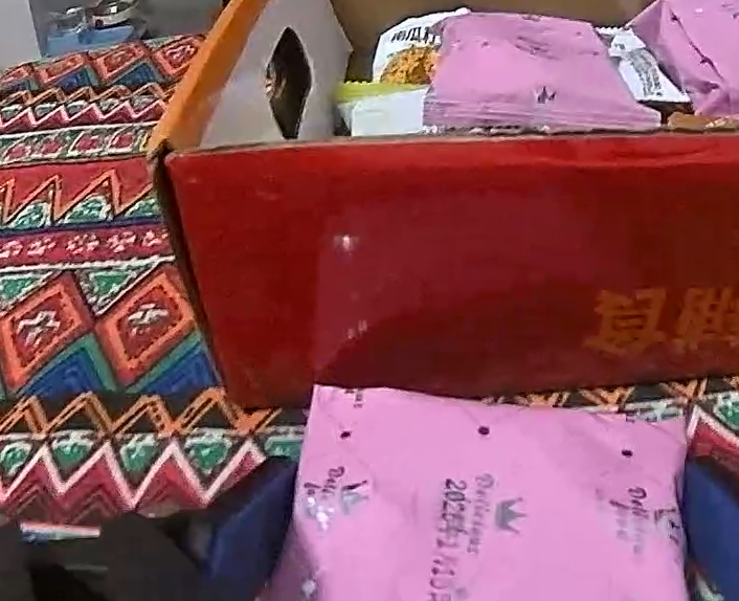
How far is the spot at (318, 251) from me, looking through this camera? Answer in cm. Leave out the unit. 15.6
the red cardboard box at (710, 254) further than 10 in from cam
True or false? False
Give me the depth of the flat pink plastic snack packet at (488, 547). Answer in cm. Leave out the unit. 12.7
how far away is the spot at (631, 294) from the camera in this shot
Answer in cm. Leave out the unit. 16.3
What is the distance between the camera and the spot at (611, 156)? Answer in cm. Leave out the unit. 14.1
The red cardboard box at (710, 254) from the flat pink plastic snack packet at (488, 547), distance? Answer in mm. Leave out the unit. 79
